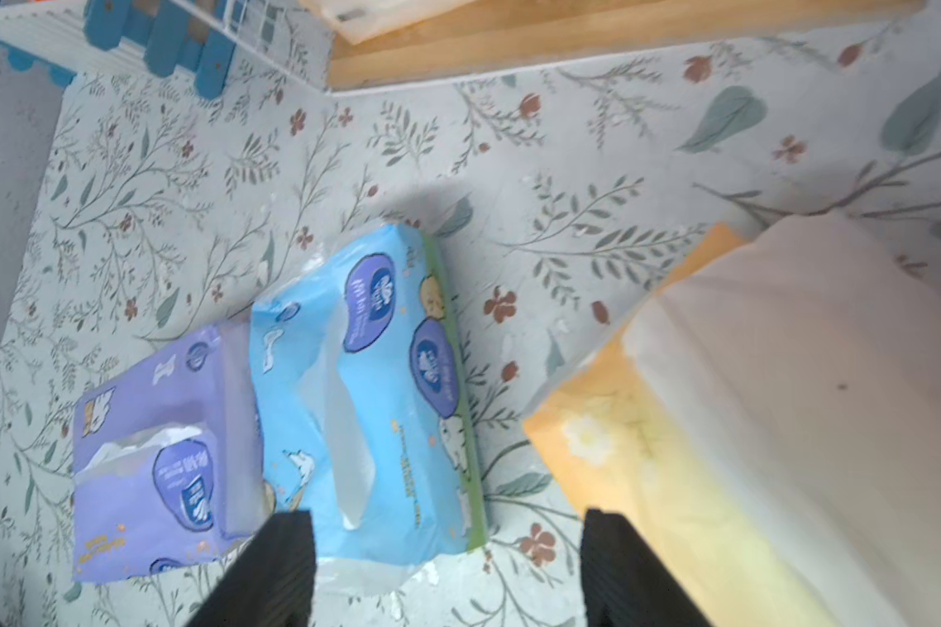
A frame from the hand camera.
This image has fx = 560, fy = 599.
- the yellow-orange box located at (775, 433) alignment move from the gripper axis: 3.4 in to the right; 0.9 in down
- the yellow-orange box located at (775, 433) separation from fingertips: 4.0 in
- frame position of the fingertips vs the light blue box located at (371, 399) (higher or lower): lower
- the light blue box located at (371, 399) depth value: 9.4 in
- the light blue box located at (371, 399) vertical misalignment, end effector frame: 3.1 in down
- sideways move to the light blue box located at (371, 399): 1.3 in to the left
